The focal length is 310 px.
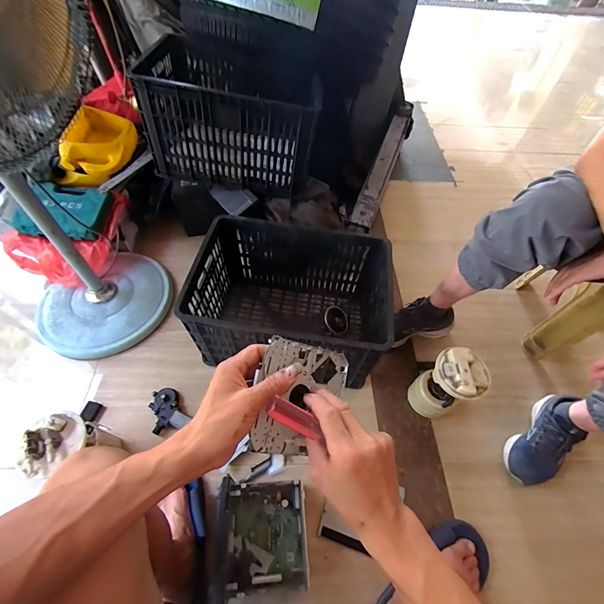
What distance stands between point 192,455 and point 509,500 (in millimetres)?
824

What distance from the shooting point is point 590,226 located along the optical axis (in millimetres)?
515

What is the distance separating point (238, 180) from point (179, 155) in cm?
17.7

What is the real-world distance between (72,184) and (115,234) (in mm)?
230

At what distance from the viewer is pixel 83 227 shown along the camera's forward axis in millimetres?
951

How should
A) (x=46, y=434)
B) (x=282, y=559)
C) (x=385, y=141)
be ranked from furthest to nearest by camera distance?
(x=385, y=141) → (x=282, y=559) → (x=46, y=434)

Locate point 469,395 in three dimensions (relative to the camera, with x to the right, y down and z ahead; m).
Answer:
(0.358, 0.201, 0.656)

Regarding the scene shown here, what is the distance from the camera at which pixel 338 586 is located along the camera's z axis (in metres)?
0.64

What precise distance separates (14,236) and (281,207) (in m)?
0.79

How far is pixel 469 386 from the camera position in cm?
65.0

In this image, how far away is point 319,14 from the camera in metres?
0.74

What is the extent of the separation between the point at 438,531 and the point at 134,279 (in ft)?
3.56

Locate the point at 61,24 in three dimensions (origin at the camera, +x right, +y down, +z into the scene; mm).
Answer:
(-338, -391, 432)

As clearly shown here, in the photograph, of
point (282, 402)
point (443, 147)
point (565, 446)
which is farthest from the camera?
point (443, 147)

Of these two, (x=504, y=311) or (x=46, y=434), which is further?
(x=504, y=311)

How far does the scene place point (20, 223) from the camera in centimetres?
90.5

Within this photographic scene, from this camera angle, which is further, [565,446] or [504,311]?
[504,311]

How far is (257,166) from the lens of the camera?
0.91 meters

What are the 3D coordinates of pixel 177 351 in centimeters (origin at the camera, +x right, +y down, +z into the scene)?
(-36.4, 14.3, 89.5)

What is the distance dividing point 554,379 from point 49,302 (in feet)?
5.10

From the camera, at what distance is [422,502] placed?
0.74 m

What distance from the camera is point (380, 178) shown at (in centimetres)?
121.8

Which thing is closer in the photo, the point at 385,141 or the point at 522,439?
the point at 522,439
